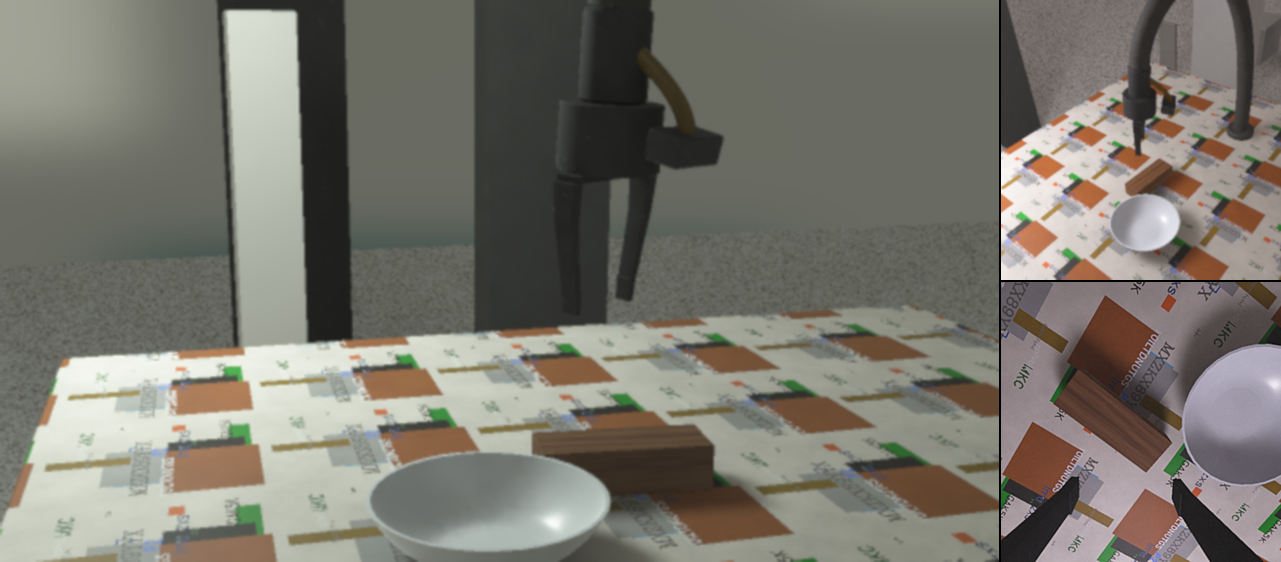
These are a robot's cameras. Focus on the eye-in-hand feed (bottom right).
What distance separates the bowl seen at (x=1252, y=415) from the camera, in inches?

Approx. 11.4 in.

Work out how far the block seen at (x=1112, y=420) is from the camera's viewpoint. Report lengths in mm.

Approx. 240 mm.

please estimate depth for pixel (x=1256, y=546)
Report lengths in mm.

Approx. 346 mm.

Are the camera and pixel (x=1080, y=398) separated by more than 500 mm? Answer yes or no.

No.

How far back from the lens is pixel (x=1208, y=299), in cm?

Approx. 25.6 cm.

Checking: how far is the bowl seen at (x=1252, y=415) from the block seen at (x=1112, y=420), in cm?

Approx. 20.0 cm.

